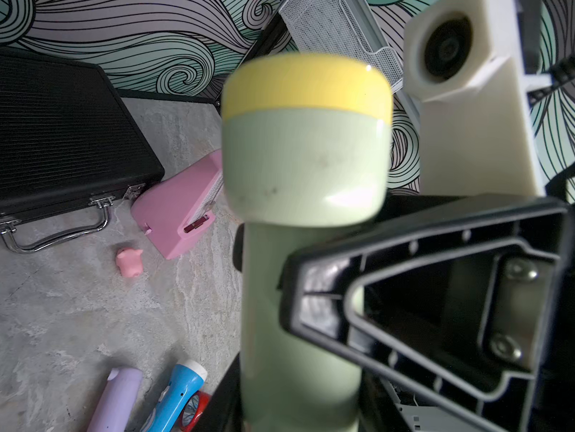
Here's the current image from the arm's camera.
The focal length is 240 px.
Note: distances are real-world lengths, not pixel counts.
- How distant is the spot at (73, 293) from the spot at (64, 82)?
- About 28.7 cm.
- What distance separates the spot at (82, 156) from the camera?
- About 35.0 cm.
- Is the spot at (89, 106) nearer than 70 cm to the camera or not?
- Yep.
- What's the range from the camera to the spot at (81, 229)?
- About 36.4 cm.
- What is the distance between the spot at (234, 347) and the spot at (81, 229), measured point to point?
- About 30.2 cm.
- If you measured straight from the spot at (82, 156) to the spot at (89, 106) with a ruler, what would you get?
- About 8.8 cm.
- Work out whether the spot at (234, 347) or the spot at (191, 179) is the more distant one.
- The spot at (234, 347).
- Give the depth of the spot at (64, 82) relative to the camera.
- About 37.5 cm.
